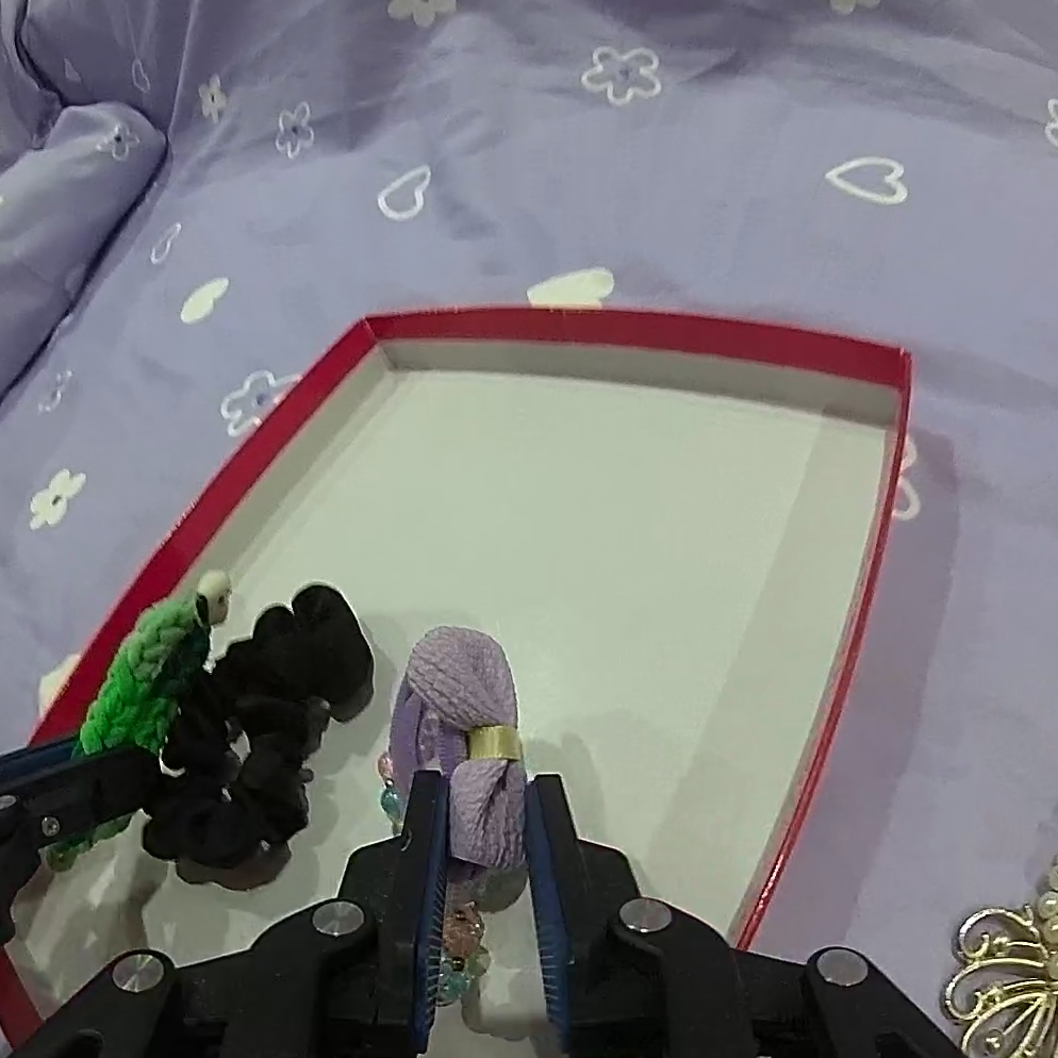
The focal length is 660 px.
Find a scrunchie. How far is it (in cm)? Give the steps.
Position in the image: (458, 688)
Endpoints: (441, 627), (469, 863)
Size in the image = √((469 - 441)² + (863 - 627)²) = 238 px
Physical size ≈ 4.6 cm
Distance = focal length × physical size / size in the image = 660 × 4.6 / 238 = 12.8 cm
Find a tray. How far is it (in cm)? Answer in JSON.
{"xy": [659, 505], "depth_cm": 17.6}
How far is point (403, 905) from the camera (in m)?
0.083
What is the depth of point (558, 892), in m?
0.086
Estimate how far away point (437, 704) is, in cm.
12.6
